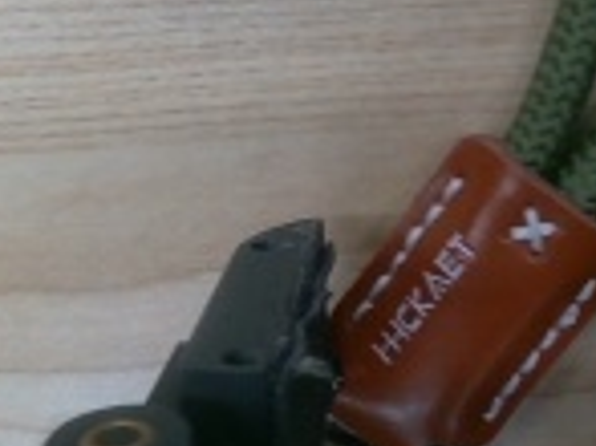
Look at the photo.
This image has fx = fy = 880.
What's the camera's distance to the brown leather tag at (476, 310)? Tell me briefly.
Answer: It's roughly 83 mm from the lens.
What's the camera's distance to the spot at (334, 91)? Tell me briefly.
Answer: It's roughly 108 mm from the lens.
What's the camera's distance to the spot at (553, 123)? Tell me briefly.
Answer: It's roughly 84 mm from the lens.
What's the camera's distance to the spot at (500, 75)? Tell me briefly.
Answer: It's roughly 103 mm from the lens.
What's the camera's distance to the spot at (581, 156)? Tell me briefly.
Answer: It's roughly 85 mm from the lens.
